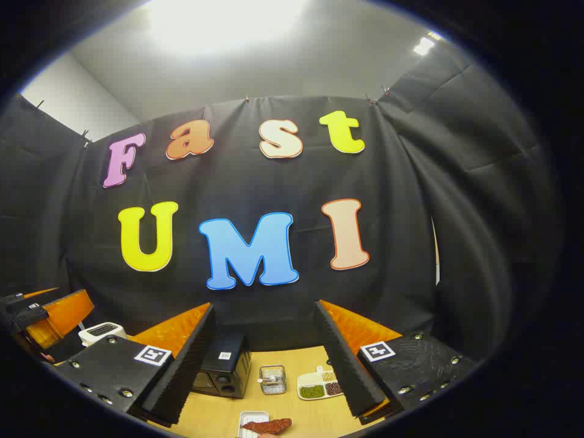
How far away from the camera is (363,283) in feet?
2.285

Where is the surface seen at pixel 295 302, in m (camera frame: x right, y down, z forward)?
(0.022, 0.347, 0.663)

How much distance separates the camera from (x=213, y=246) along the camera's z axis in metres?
0.659

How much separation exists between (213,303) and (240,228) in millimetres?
343

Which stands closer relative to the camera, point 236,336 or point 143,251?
point 236,336

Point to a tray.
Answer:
(248, 418)

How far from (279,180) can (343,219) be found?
11.53 inches

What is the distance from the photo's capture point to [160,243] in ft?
2.030

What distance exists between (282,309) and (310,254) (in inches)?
10.06

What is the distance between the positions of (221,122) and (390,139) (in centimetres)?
78.7

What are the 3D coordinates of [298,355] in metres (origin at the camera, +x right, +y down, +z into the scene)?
(0.052, 0.586, 0.574)

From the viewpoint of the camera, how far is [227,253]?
66.3cm

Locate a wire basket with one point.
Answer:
(272,378)

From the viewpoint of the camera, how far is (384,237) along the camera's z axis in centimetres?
71.8

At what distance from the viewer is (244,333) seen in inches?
24.33

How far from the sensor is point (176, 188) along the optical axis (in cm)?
66.5

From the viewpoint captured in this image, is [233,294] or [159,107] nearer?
[233,294]

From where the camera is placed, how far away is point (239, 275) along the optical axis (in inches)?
25.86

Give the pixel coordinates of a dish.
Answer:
[320,384]
